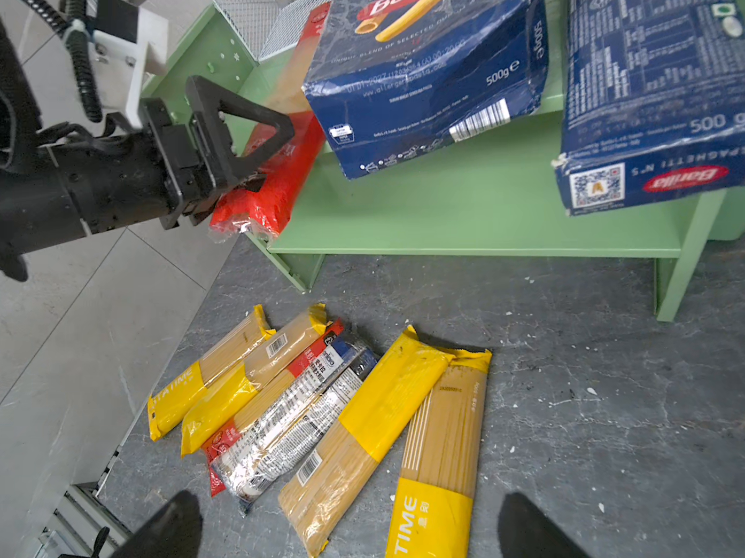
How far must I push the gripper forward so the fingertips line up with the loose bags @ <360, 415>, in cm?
Approximately 28.3 cm.
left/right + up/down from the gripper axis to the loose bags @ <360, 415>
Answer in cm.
The sideways and vertical offset from the gripper's axis to the loose bags @ <360, 415> is 1.6 cm to the right and 23.6 cm down.
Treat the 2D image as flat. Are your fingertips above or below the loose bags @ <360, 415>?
In the 2D image, the fingertips are below the loose bags @ <360, 415>.
